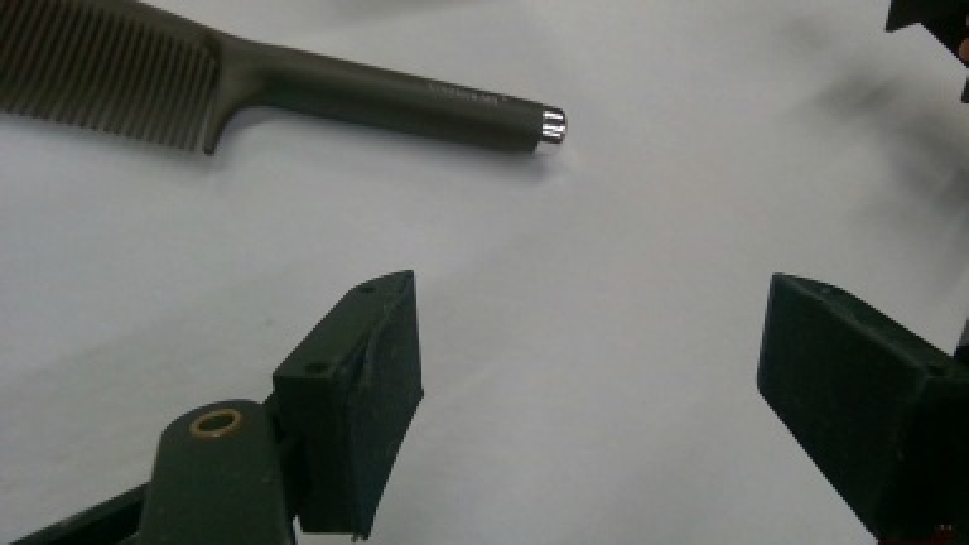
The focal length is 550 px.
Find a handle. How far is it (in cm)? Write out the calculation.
Position in the image: (288, 79)
Opposite edges: (217, 95), (500, 93)
Span in pixels = sqrt((500 - 217)^2 + (95 - 93)^2) = 283 px
Actual span ≈ 9.2 cm
Depth = focal length * actual span / span in pixels = 550 * 9.2 / 283 = 17.9 cm
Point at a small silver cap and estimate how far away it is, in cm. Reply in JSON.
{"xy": [556, 122], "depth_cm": 20.5}
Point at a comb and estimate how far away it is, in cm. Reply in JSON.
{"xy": [117, 69], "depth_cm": 15.9}
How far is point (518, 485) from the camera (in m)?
0.158
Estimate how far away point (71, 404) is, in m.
0.125
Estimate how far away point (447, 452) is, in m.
0.154
